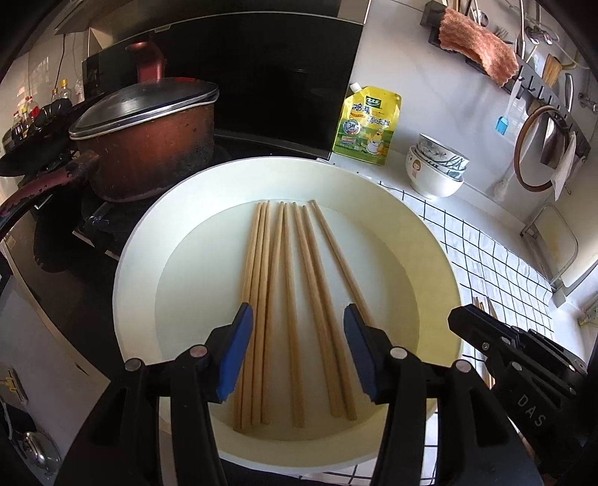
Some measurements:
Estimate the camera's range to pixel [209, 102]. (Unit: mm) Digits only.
187

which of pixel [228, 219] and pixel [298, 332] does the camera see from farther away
pixel [228, 219]

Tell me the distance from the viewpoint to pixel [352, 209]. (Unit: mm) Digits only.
281

